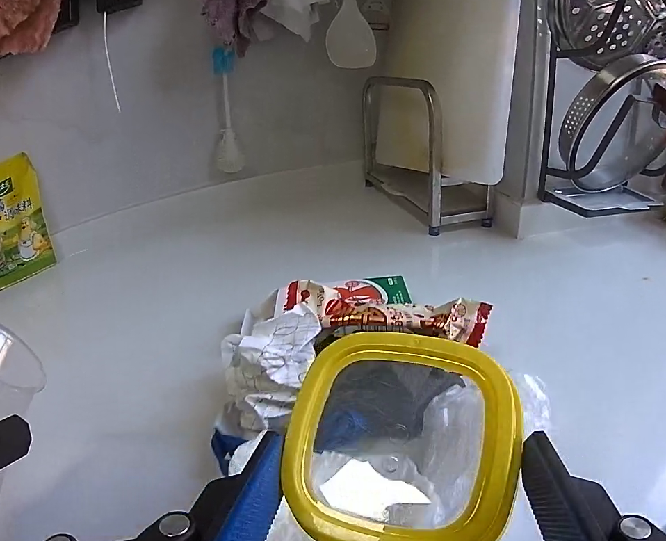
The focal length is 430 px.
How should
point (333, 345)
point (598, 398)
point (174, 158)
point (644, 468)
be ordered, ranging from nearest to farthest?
1. point (333, 345)
2. point (644, 468)
3. point (598, 398)
4. point (174, 158)

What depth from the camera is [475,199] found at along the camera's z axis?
0.478 metres

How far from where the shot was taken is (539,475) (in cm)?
8.4

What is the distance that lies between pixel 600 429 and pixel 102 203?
0.643 metres

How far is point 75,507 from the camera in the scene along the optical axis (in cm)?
19.3

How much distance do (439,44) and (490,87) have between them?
107mm

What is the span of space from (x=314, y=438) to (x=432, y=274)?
11.55 inches

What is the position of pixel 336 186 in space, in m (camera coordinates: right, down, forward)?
(0.002, -0.128, 0.641)

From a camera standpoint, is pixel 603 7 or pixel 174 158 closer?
pixel 603 7

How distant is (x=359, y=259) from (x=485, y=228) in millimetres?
163

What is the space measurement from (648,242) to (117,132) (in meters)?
0.717

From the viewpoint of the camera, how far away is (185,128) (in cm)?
55.7

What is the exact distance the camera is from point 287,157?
2.014ft

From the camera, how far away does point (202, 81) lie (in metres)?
0.533

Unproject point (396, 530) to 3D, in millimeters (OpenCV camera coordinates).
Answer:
(14, 65, 93)

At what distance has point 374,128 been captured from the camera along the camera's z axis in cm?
60.2

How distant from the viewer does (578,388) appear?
0.237m

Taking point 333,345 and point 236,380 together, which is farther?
point 236,380

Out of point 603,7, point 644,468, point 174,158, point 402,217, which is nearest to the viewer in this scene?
point 644,468

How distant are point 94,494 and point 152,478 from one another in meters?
0.042

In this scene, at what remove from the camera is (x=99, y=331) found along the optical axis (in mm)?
361

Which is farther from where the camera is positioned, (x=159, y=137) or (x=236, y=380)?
(x=159, y=137)

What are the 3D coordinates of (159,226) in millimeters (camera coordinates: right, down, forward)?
(-252, -70, 584)
